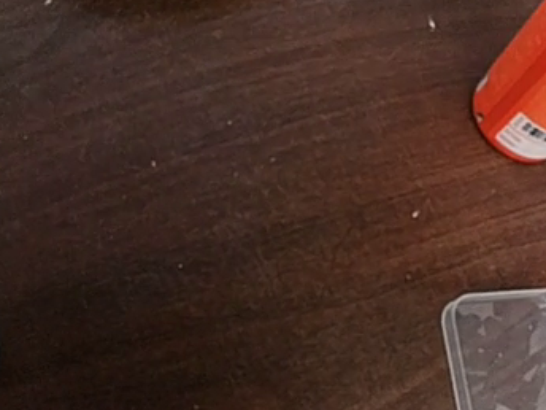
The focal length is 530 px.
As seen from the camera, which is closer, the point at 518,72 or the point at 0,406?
the point at 0,406

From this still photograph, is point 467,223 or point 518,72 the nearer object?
point 518,72

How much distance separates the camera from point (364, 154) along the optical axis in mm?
233

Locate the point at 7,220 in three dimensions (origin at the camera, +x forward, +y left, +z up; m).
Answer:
(0.207, 0.112, -0.004)

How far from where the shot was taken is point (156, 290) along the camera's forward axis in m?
0.202

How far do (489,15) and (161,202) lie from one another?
0.209 metres

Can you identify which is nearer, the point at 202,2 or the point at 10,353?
the point at 10,353

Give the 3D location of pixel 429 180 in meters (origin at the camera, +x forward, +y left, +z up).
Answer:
(0.231, -0.069, 0.012)

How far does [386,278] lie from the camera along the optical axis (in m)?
0.212

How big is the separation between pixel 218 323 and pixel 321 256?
0.161 ft

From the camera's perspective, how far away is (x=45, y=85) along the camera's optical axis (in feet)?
0.761

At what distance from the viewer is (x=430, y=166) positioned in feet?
0.769

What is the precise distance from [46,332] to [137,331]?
37mm

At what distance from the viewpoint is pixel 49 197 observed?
0.696 feet

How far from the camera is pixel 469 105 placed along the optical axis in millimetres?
250

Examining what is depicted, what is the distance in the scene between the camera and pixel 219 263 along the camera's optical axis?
208 mm

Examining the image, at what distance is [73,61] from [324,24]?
123mm

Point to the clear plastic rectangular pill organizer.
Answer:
(503,401)
